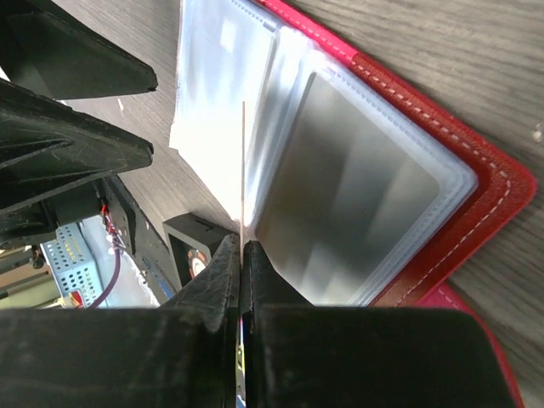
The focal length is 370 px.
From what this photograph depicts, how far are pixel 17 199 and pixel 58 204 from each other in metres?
0.276

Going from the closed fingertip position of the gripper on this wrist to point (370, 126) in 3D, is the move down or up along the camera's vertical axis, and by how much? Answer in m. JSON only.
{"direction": "up", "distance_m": 0.040}

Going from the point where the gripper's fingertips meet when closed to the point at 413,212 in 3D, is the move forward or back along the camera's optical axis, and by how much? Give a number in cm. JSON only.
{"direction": "back", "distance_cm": 4.6}

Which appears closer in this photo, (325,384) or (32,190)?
(325,384)

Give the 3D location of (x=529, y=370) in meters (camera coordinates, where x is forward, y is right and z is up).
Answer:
(0.099, 0.068, -0.044)

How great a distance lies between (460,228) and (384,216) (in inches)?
0.86

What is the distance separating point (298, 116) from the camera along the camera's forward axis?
129 millimetres

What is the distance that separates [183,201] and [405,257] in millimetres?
183

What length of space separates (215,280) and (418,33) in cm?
8.2

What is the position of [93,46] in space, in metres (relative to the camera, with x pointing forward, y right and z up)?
(0.180, -0.090, 0.080)

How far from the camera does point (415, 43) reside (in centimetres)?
9.6

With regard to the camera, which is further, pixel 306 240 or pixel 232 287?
pixel 306 240

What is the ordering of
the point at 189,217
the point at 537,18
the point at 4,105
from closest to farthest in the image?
the point at 537,18
the point at 4,105
the point at 189,217

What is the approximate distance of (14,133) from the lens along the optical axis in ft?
0.462

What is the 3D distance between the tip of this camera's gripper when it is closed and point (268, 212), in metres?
0.023

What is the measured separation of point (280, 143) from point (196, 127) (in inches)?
2.55

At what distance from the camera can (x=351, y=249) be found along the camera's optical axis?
0.423 ft

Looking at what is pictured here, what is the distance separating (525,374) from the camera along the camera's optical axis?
101mm

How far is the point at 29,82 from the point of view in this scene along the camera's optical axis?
0.189 meters

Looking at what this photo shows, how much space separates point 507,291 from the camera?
0.098 m

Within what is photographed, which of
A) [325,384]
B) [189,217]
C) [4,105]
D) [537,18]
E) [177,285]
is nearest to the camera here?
[325,384]

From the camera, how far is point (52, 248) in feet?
2.443

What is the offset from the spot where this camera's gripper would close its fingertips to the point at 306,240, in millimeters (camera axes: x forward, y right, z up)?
(0, 26, 3)

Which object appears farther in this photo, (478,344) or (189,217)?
(189,217)

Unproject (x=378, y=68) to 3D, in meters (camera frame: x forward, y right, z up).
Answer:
(0.105, 0.030, 0.038)

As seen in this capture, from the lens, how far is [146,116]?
0.874 ft

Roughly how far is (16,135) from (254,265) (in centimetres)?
11.4
